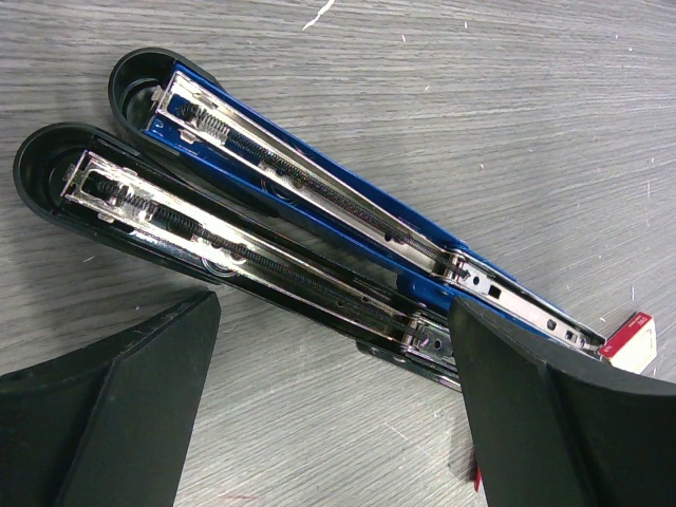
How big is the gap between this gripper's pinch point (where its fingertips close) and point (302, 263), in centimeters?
1.8

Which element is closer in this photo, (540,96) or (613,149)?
(540,96)

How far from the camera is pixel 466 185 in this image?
218 millimetres

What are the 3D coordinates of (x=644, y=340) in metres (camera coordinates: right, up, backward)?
(0.249, -0.069, -0.332)

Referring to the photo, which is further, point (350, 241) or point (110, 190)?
point (350, 241)

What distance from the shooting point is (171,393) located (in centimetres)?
10.8

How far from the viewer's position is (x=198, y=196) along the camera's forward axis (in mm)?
127

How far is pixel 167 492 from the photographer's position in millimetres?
106

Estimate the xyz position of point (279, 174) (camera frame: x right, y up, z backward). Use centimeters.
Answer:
(-1.9, 2.7, -13.7)

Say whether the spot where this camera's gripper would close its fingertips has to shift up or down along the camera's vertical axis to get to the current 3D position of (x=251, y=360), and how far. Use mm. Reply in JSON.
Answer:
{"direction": "down", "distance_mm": 25}

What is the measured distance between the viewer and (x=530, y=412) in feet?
0.284

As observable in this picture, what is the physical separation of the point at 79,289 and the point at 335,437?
4.88 inches

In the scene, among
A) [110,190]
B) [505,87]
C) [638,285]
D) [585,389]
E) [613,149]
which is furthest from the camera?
[638,285]

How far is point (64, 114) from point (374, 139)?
11.6 centimetres

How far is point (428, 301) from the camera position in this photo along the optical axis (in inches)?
7.25

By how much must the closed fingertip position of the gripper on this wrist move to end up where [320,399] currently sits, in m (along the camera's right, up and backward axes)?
(-0.006, -0.047, -0.034)

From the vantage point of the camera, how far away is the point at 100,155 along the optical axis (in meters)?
0.109

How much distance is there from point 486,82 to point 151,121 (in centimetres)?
17.5

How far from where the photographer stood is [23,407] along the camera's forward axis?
0.057 m

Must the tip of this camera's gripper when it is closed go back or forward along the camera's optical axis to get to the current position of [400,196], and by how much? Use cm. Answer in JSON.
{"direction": "forward", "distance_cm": 4.6}

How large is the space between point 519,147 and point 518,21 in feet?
0.222

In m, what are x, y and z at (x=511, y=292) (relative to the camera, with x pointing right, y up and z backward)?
(0.087, -0.018, -0.207)

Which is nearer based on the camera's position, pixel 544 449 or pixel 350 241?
pixel 544 449

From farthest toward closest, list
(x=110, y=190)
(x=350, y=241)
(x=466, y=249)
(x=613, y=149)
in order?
(x=613, y=149) > (x=466, y=249) > (x=350, y=241) > (x=110, y=190)

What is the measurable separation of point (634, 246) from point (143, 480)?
37.2 centimetres

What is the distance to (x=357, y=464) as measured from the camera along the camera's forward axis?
0.651ft

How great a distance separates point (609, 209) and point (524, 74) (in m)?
0.135
